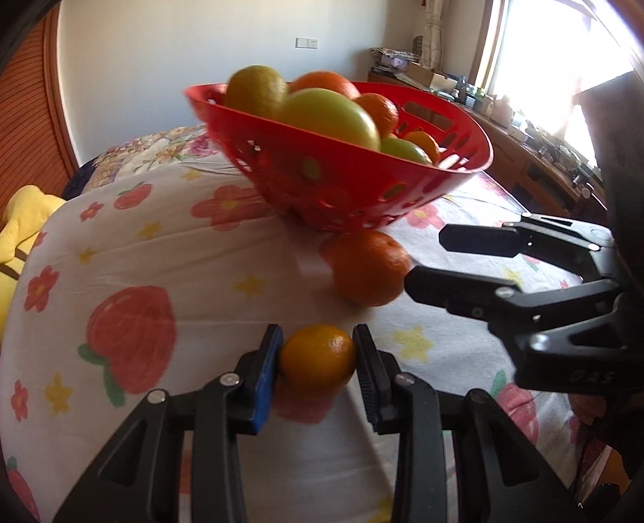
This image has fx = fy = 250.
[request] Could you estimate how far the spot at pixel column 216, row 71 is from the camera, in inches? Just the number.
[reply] 51.5
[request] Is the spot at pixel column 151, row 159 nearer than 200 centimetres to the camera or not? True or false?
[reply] True.
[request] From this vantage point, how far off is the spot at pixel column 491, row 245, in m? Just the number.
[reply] 0.131
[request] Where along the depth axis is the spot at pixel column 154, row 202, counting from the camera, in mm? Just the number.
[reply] 202
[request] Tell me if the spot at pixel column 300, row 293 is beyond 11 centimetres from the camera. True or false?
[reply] True.
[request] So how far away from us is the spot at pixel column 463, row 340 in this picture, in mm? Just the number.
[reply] 145
